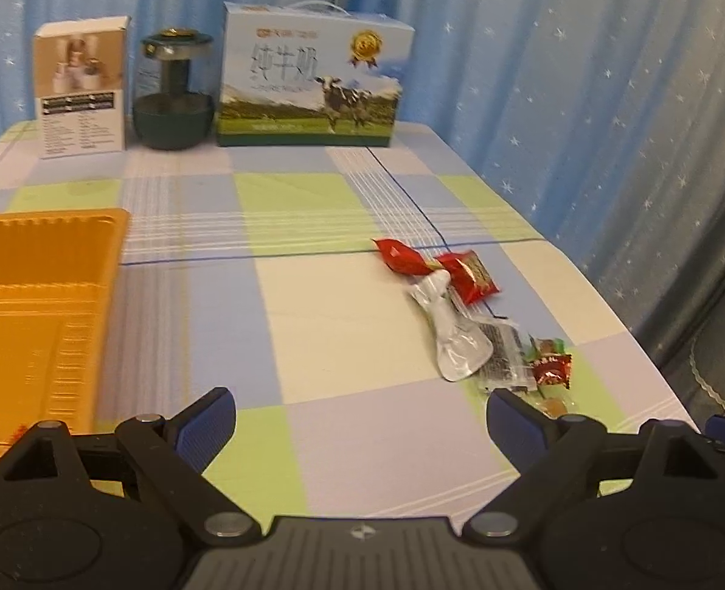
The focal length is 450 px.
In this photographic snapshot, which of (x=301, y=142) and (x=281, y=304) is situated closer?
(x=281, y=304)

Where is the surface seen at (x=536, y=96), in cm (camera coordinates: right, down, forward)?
(36.4, -41.3, 83.9)

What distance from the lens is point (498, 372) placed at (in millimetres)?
362

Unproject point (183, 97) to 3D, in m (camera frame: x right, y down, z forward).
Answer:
(-0.254, -0.279, 0.568)

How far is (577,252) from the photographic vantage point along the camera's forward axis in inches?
46.28

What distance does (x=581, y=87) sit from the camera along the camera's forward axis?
81.2 centimetres

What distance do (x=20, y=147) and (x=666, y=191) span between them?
4.500ft

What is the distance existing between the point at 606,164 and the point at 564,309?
2.400ft

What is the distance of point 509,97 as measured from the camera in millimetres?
849

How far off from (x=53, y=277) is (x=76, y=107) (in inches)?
11.78

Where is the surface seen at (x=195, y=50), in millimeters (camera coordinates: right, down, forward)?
(-226, -328, 521)

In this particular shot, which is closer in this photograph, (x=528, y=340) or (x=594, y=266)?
(x=528, y=340)

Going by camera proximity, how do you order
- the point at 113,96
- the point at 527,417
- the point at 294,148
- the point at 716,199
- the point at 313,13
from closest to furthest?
the point at 527,417
the point at 113,96
the point at 313,13
the point at 294,148
the point at 716,199

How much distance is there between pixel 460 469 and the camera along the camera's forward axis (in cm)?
30.7

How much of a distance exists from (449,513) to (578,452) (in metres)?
0.232

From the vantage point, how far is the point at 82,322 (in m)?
0.335

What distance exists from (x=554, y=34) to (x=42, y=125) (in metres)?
0.919

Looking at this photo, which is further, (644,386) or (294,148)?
(294,148)

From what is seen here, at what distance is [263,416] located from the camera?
31.3 cm

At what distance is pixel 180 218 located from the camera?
18.30 inches

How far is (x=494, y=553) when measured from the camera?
0.054 m

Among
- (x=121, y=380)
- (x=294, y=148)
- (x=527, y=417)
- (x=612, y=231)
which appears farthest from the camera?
(x=612, y=231)

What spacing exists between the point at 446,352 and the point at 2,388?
37.2cm
